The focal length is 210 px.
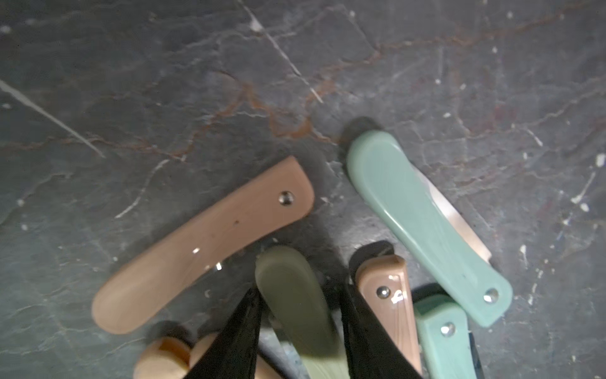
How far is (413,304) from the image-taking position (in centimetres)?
9.9

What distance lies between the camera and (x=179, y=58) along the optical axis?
0.260ft

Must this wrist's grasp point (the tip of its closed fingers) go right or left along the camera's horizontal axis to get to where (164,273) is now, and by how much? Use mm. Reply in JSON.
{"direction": "left", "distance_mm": 54}

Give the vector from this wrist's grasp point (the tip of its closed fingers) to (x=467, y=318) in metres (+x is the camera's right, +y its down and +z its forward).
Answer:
(0.080, 0.012, 0.007)

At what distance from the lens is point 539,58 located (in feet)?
0.280

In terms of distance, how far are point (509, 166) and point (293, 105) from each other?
97mm

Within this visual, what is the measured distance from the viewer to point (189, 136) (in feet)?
0.275

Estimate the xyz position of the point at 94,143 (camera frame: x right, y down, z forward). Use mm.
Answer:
(-81, -14, 83)

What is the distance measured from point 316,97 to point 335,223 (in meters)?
0.050

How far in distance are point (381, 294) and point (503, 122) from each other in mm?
84

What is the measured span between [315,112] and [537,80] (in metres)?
0.092

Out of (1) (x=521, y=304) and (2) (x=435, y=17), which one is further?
(1) (x=521, y=304)

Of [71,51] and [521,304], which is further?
[521,304]

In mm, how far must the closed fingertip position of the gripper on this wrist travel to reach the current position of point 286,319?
13

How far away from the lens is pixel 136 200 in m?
0.087

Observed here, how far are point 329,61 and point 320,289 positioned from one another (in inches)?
3.36

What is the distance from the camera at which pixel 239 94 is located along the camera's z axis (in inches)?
3.23

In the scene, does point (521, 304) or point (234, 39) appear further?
point (521, 304)

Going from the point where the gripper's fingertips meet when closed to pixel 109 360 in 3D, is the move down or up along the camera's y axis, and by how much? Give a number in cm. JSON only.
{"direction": "down", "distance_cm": 2.8}

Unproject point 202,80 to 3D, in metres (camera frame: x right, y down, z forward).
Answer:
(-0.038, -0.036, 0.081)

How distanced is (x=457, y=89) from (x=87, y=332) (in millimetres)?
188

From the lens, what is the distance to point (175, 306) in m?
0.095

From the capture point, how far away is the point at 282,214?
82mm

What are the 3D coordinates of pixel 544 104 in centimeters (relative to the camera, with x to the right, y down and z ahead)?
(10.2, -3.0, 8.8)

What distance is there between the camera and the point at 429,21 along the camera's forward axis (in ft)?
0.266
